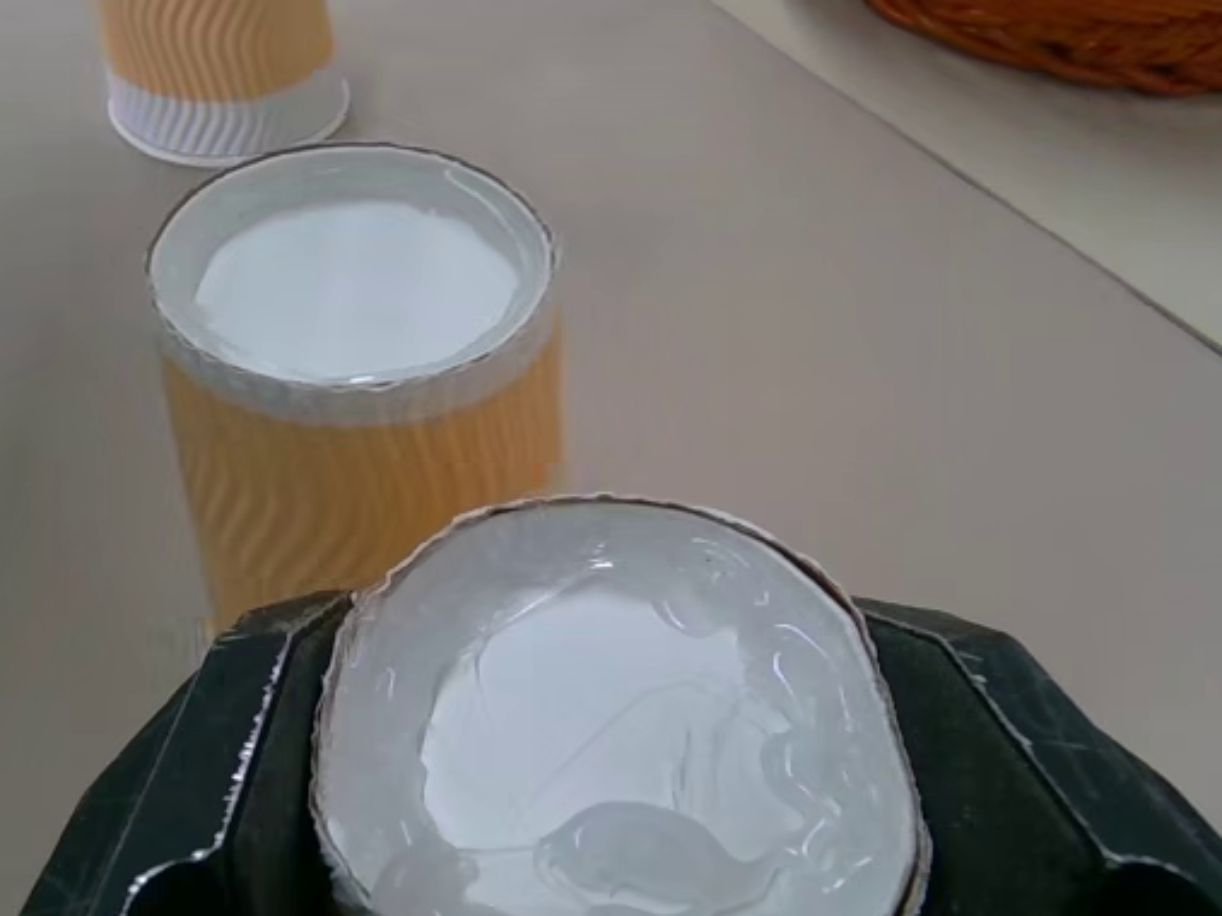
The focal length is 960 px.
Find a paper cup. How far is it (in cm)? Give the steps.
Position in the image: (353, 295)
Endpoints: (170, 408), (555, 320)
Apparent size = √((555 - 170)² + (408 - 320)²) = 395 px
Real size ≈ 5.1 cm
Depth = focal length · real size / apparent size = 960 · 5.1 / 395 = 12.4 cm
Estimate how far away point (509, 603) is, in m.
0.082
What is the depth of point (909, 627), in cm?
8.4
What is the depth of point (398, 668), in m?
0.076
